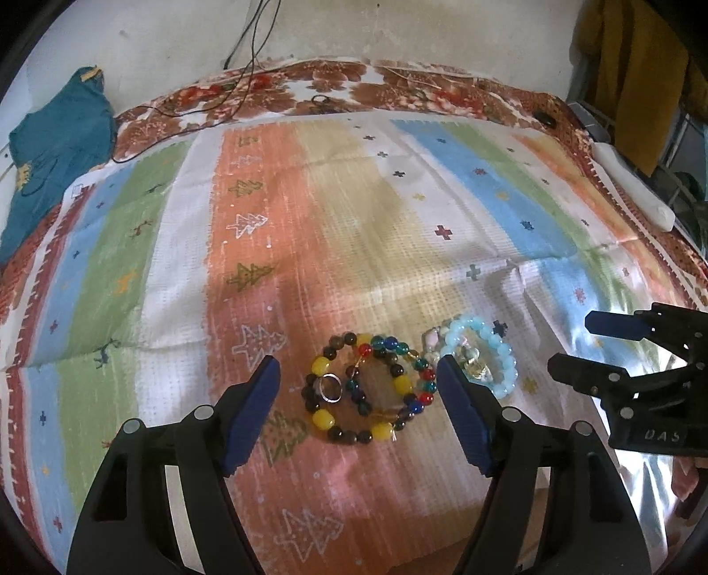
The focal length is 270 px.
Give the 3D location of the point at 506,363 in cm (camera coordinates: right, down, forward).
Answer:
(11.8, 5.8, 18.9)

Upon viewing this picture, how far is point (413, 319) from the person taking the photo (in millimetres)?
208

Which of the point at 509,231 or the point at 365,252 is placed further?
the point at 509,231

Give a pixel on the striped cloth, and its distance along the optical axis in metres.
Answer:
[336,212], 0.272 metres

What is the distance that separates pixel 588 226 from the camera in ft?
1.101

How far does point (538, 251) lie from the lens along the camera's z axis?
272 mm

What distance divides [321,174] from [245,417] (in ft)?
0.981

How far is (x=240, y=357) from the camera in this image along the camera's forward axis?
0.179m

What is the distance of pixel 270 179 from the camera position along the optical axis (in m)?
0.299

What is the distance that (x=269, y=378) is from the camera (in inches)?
4.01

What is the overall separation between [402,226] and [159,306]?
241 millimetres

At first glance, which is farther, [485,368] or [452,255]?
[452,255]

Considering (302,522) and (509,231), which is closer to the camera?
(302,522)

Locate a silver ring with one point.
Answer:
(329, 388)

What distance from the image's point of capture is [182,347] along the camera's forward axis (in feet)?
0.568

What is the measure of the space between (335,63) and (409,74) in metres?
0.210

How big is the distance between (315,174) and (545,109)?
934mm

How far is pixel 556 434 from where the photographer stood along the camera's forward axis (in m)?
0.061

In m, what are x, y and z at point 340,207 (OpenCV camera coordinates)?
(-0.019, -0.089, 0.277)

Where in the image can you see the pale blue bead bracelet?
[495,354]
